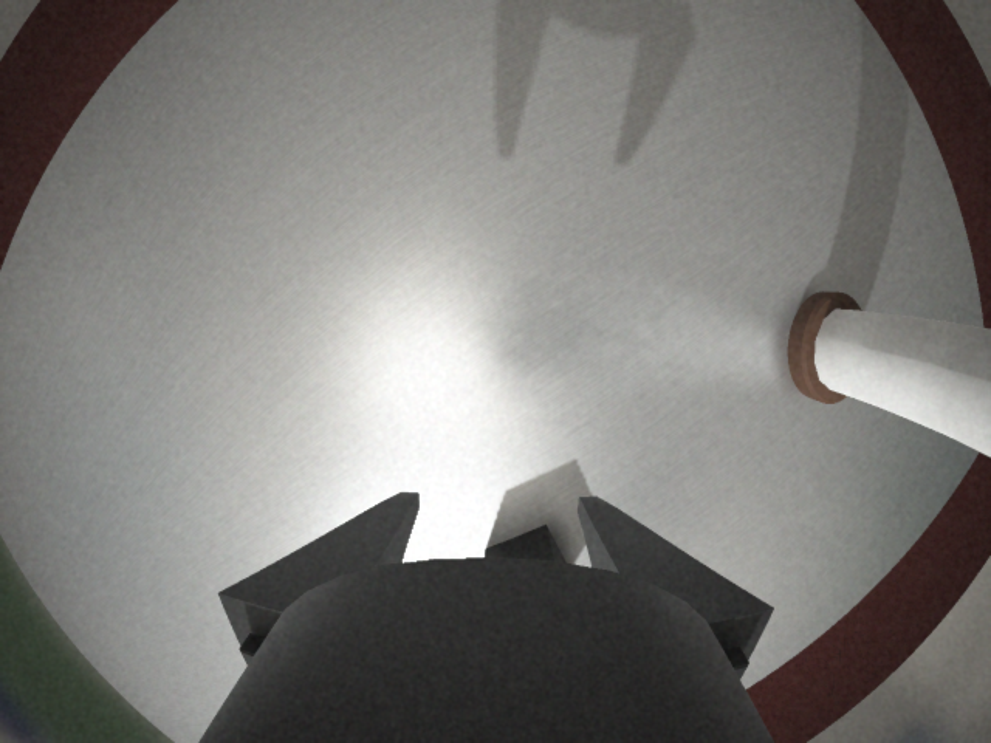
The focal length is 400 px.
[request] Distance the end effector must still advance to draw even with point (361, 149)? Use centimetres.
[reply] It's 12.1 cm.
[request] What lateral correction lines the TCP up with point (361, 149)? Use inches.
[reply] Around 3.6 in to the left.
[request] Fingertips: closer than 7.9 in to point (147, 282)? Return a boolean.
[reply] false
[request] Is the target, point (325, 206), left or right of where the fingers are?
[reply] That's left.
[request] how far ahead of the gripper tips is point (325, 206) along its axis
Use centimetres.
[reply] Around 12.1 cm to go.
